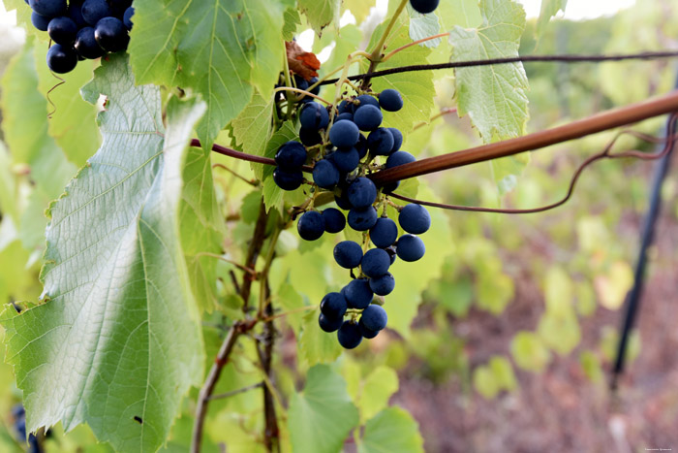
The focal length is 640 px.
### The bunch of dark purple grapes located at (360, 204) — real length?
Roughly 0.120 m at its longest.

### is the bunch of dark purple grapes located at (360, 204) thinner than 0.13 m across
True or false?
True

